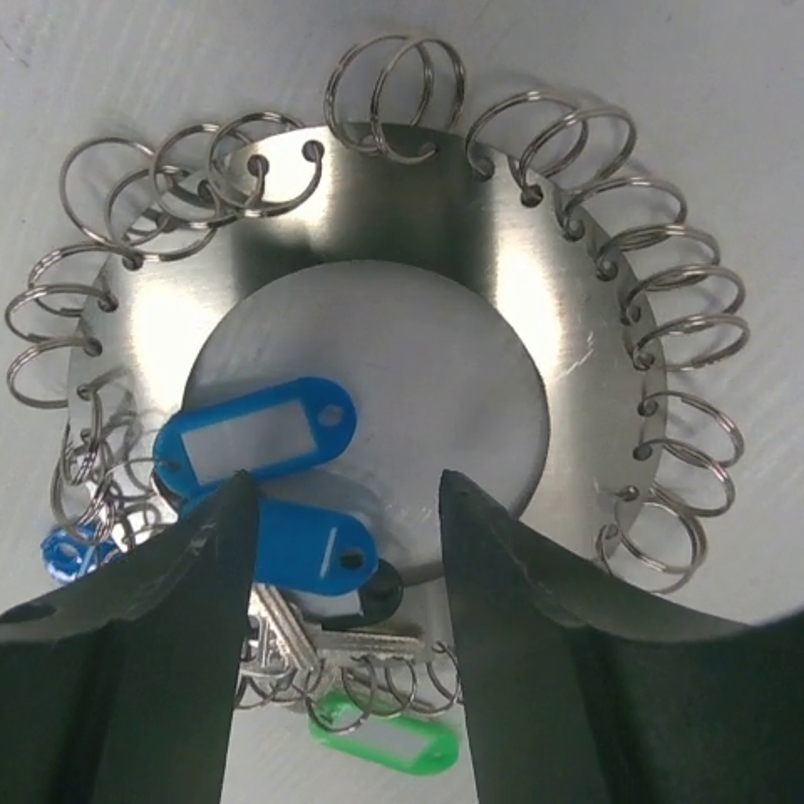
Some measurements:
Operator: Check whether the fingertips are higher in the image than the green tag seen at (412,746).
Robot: yes
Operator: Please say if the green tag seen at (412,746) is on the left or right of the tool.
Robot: right
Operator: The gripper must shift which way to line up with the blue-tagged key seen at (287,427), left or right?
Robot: left
